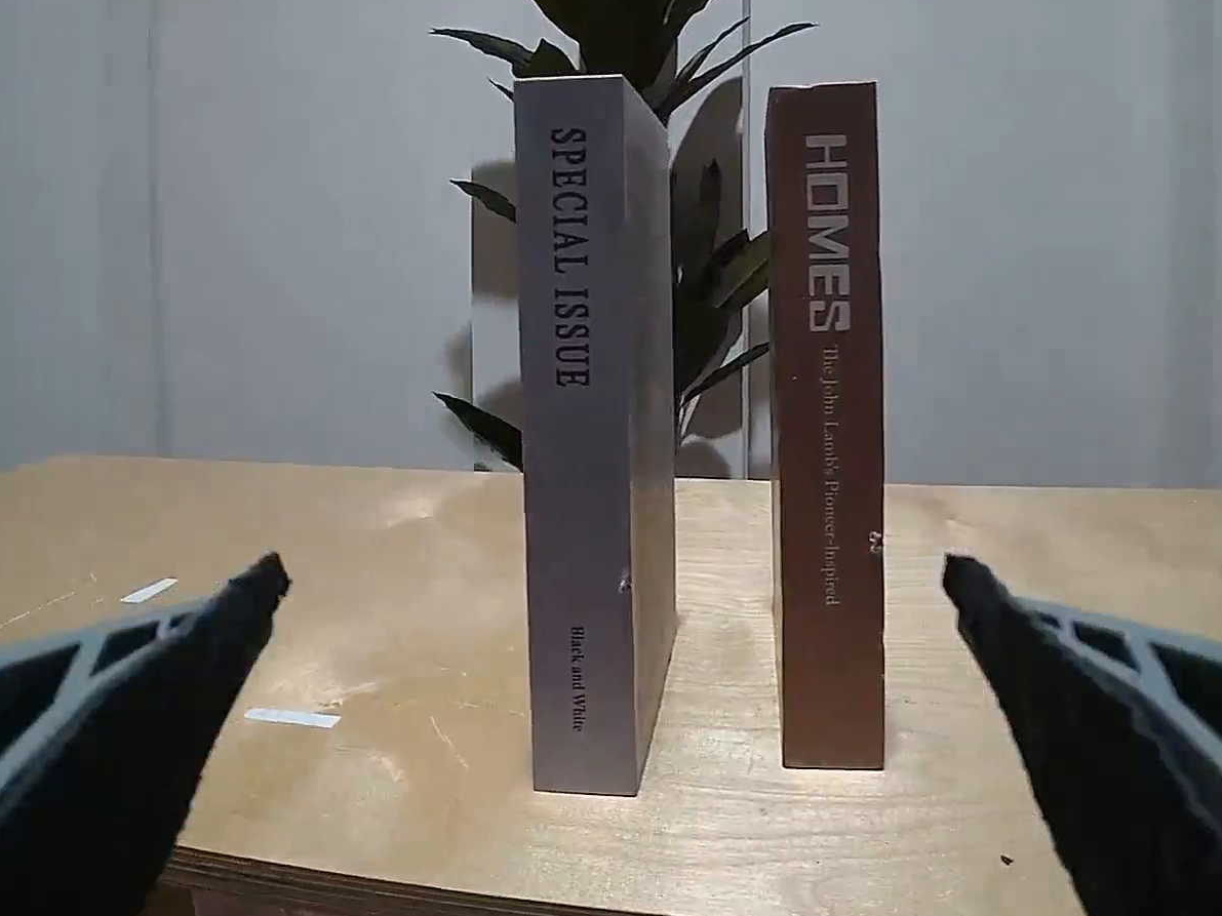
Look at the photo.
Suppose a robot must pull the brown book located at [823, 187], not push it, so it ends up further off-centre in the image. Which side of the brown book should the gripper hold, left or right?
right
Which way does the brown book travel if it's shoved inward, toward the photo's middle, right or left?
left
